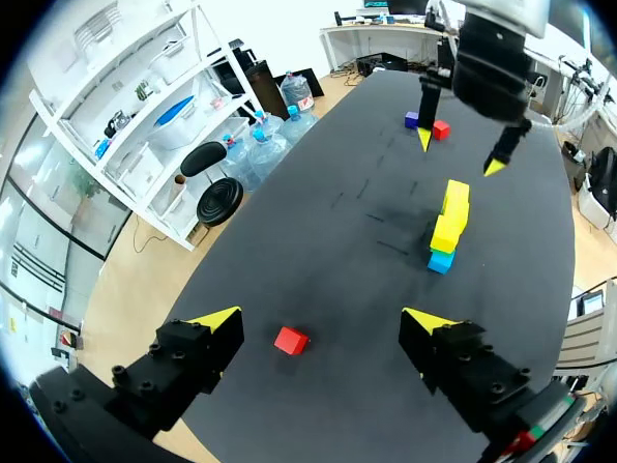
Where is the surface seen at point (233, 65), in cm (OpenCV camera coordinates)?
(-51.9, -110.0, 108.0)

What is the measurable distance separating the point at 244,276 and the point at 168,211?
1199 mm

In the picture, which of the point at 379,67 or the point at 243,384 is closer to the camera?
the point at 243,384

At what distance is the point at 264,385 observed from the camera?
0.262 m

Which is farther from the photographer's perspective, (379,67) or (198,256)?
(379,67)

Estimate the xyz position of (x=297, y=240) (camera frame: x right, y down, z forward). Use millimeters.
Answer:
(-18, 16, 368)

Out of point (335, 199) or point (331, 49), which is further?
point (331, 49)

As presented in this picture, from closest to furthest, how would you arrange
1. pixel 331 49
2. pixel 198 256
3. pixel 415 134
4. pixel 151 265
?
1. pixel 415 134
2. pixel 198 256
3. pixel 151 265
4. pixel 331 49

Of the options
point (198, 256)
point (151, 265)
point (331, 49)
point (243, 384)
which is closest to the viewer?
point (243, 384)

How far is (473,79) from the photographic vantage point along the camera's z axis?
97mm

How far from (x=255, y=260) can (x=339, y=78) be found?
2677 millimetres

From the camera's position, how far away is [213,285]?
37.6 centimetres

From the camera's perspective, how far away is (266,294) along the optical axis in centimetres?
33.7

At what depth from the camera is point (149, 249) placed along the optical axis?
168.2cm

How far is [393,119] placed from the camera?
455mm

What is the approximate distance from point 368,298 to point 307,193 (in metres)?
0.227

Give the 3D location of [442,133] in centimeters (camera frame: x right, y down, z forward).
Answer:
(28.2, -21.1, 36.5)

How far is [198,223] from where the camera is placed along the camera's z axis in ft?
5.245

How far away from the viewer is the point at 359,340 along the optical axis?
261 millimetres

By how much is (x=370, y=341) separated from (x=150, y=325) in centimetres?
176.4

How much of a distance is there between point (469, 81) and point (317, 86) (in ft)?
7.336

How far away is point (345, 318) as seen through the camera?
283mm

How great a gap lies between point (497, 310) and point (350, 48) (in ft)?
11.183
